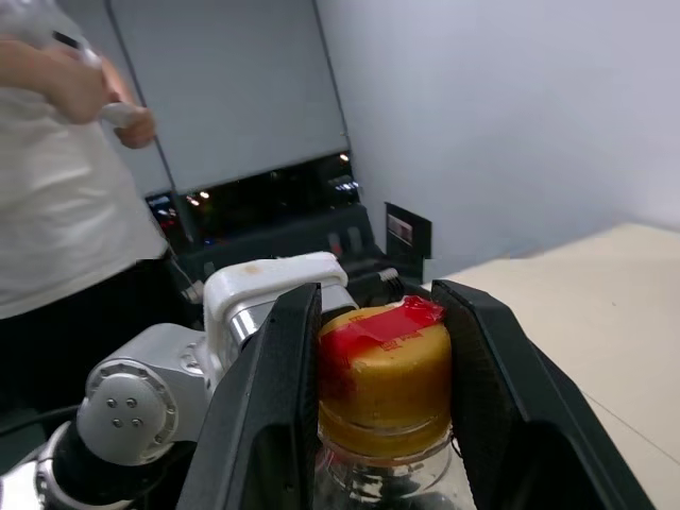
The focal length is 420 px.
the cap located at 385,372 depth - 3.0 in
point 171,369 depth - 8.1 in
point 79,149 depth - 30.1 in
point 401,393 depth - 3.1 in
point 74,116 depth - 28.6 in
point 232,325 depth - 4.8 in
